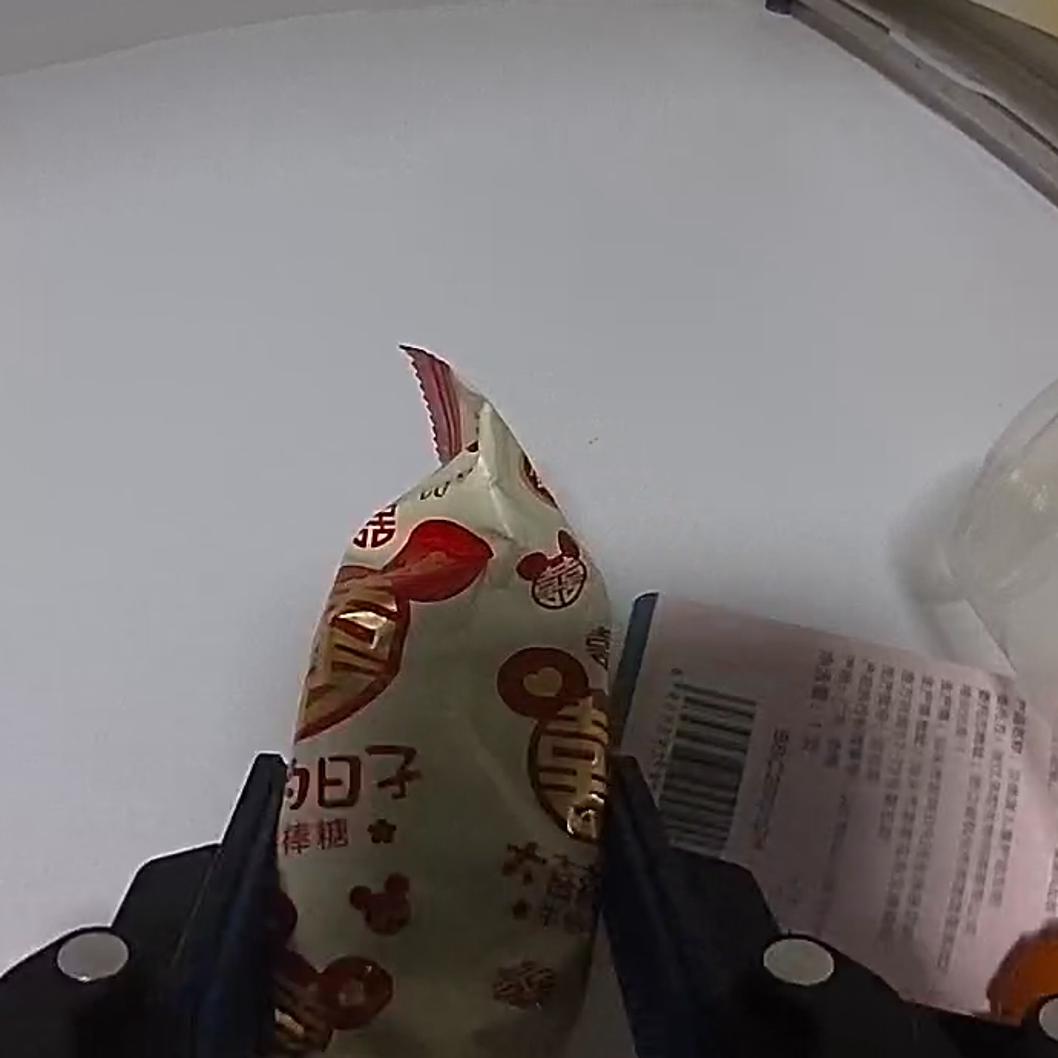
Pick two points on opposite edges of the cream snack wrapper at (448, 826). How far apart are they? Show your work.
Physical size ≈ 3.7 cm
Opposite edges: (280, 810), (599, 841)
Apparent size = √((599 − 280)² + (841 − 810)²) = 321 px
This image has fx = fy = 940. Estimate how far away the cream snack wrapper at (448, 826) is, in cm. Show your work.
Distance from the camera = focal length × physical size / apparent size = 940 × 3.7 / 321 = 10.8 cm
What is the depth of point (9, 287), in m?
0.209
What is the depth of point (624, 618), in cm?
15.9
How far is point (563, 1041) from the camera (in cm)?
9.3
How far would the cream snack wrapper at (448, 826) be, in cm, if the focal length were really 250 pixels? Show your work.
Distance from the camera = focal length × physical size / apparent size = 250 × 3.7 / 321 = 2.9 cm
